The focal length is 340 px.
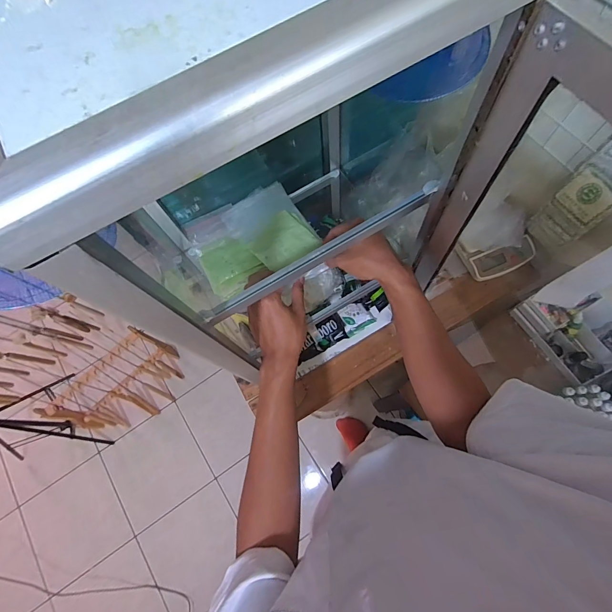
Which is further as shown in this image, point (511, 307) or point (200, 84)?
point (511, 307)

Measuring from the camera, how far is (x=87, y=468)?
1.508m

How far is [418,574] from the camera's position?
0.279 metres

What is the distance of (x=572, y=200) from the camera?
2.181 ft

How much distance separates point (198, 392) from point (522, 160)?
4.920 ft

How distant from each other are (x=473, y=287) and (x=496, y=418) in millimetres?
510

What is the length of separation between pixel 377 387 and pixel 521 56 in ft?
4.656

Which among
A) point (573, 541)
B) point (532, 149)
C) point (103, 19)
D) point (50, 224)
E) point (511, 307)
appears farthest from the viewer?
point (511, 307)

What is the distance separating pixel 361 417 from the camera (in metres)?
1.515

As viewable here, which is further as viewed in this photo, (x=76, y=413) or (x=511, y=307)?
(x=76, y=413)

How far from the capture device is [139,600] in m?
1.428

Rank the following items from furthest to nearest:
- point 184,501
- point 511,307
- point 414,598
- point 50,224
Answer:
point 184,501, point 511,307, point 414,598, point 50,224

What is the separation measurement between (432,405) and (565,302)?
645 millimetres

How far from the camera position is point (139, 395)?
1.537 metres

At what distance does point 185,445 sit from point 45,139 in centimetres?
161.0

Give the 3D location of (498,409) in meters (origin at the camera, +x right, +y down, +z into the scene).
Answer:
(0.219, 0.118, 0.391)

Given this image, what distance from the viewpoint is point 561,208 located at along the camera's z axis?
68.5cm

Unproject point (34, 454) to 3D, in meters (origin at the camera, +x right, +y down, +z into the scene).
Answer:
(-1.221, 0.670, 1.550)

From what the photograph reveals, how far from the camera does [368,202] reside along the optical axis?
2.719ft

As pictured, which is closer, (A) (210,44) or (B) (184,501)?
(A) (210,44)

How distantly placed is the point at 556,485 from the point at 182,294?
0.754 m

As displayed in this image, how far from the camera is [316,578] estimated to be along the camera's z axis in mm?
335

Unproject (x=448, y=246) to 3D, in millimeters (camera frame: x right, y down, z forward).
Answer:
(171, -72, 414)
